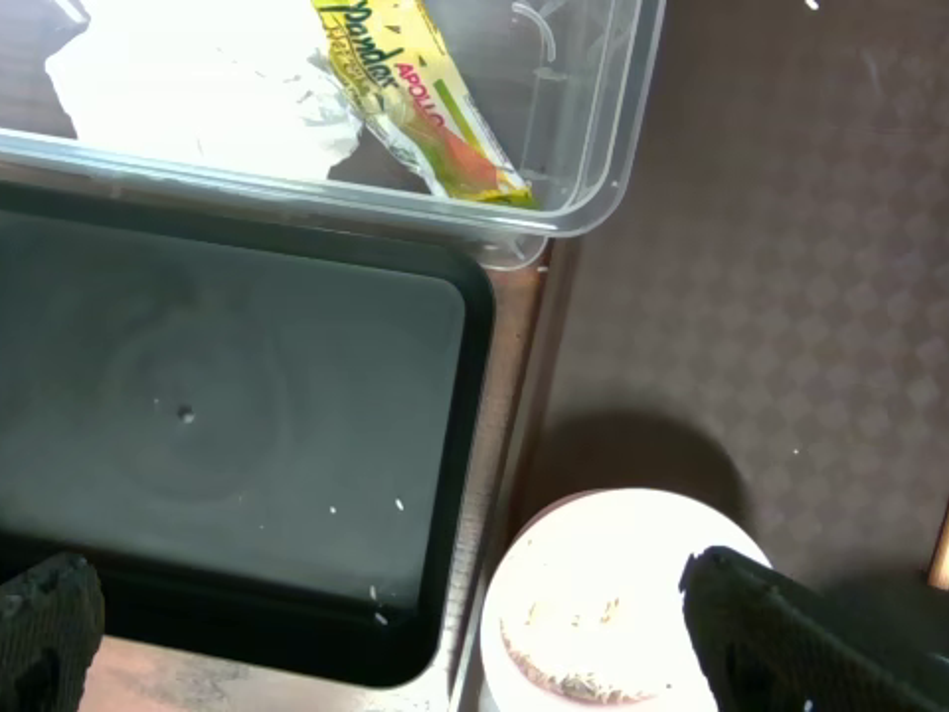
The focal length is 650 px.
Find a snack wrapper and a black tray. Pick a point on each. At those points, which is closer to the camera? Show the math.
Snack wrapper: at (396, 72), depth ≈ 27.6 cm
Black tray: at (141, 364), depth ≈ 31.1 cm
Depths: 27.6 < 31.1
Closer to the camera: snack wrapper
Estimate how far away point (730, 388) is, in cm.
29.1
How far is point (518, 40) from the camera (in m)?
0.289
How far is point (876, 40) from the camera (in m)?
0.282
